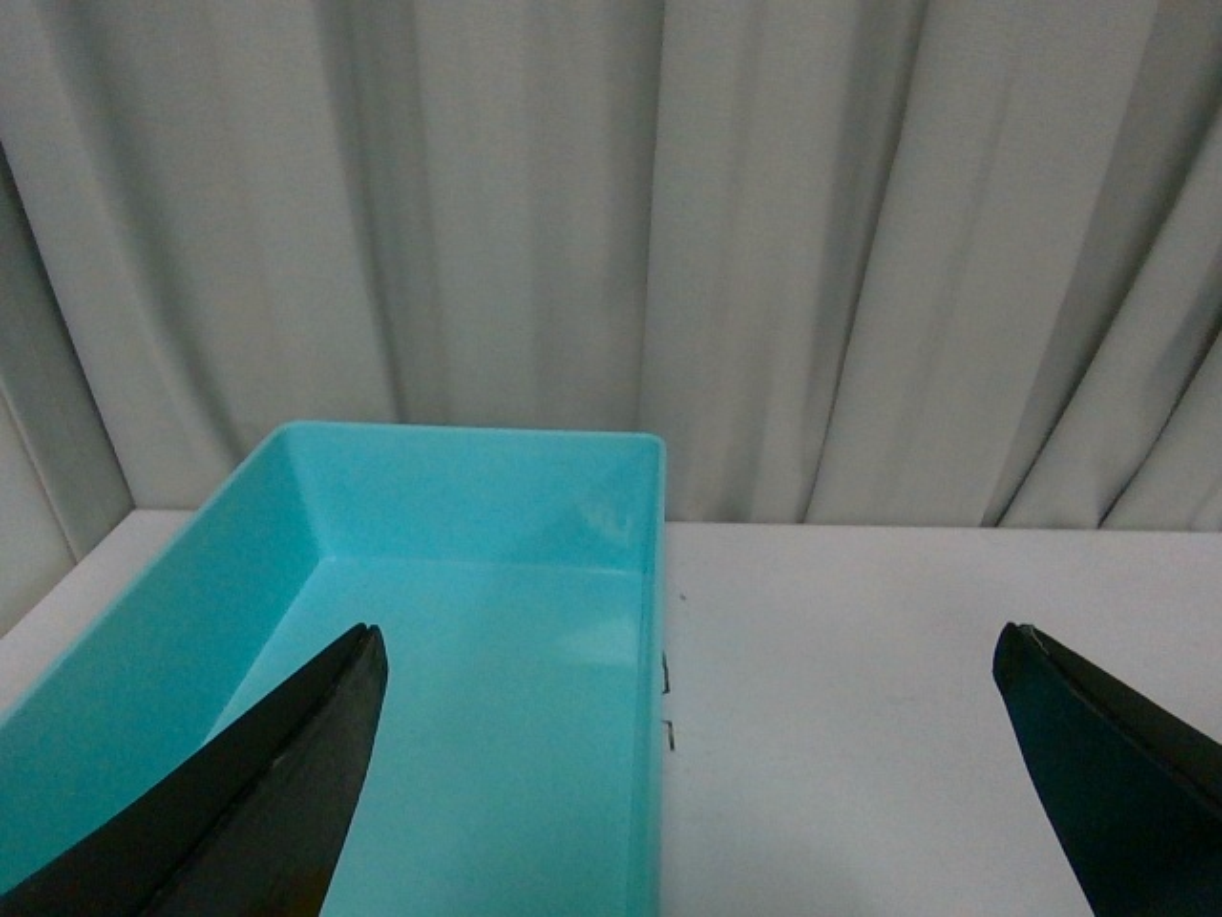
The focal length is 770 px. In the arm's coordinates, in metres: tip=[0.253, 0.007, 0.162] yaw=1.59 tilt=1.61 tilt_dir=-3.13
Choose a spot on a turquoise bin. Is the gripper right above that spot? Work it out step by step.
Turquoise bin: at (461, 633)
Spot straight below the gripper: below the picture
Offset right in the picture ~ -0.091 m
Offset up in the picture ~ 0.280 m
Picture right, in the arm's axes = (cos(yaw), sin(yaw)) = (cos(1.59), sin(1.59)) = (-0.019, 1.000)
Picture up, in the arm's axes = (-sin(yaw), cos(yaw)) = (-1.000, -0.019)
Move = offset right * picture right + offset up * picture up = -0.091 * (-0.019, 1.000) + 0.280 * (-1.000, -0.019) = (-0.278, -0.096) m
Goal = tip + move = (0.253, 0.007) + (-0.278, -0.096) = (-0.025, -0.089) m
Distance to move = sqrt((-0.278)**2 + (-0.096)**2) = 0.294 m
Lined up (within 0.02 m)? 0.294 >= 0.02, so no
